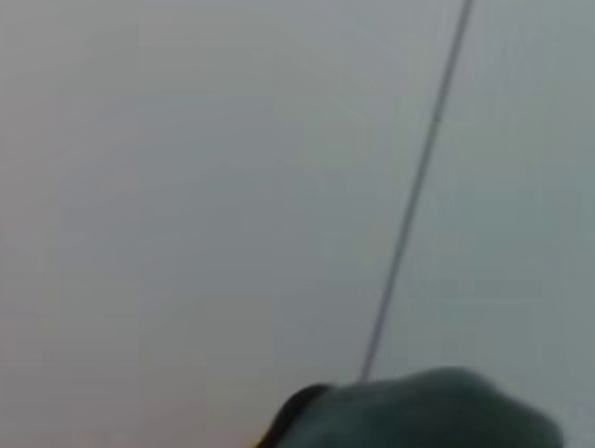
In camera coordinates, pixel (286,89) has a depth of 21 inches.
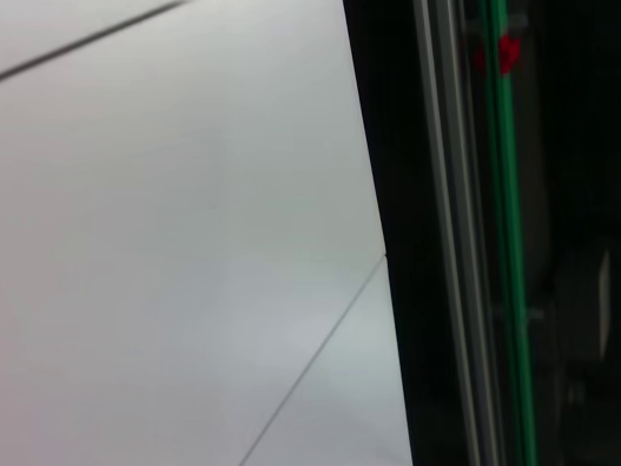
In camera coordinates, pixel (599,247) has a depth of 105 inches.
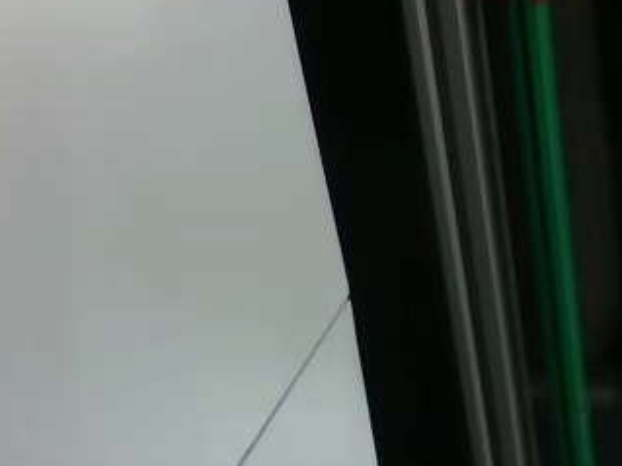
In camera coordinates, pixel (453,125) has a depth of 89 inches.
